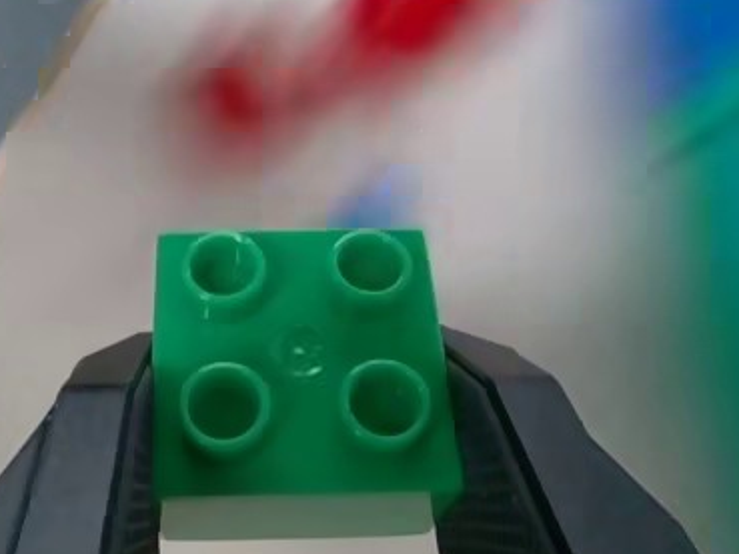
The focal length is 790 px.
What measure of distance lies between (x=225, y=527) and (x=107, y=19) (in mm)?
220

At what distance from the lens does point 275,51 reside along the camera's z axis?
257 millimetres

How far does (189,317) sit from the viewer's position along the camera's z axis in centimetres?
8.8

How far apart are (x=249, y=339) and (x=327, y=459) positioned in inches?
0.63

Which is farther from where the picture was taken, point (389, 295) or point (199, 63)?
point (199, 63)

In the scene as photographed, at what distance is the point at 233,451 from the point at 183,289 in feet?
0.069

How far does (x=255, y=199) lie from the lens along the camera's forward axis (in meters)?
0.214

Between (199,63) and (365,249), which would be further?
(199,63)

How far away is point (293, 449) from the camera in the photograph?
81 mm

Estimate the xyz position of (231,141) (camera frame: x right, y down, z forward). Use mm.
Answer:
(-40, -40, 227)

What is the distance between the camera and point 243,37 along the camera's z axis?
0.261 meters

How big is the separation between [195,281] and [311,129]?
0.152 meters

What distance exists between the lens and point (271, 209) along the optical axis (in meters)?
0.212

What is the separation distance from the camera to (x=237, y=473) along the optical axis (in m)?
0.080

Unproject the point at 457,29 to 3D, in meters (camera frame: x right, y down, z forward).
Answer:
(0.029, -0.084, 0.277)

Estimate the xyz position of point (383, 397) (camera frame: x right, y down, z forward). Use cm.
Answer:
(0.1, 1.3, 8.6)

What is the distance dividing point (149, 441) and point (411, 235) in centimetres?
3.8

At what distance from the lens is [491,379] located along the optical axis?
0.262 ft

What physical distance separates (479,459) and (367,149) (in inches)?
6.49

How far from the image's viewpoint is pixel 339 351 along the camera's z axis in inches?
3.45
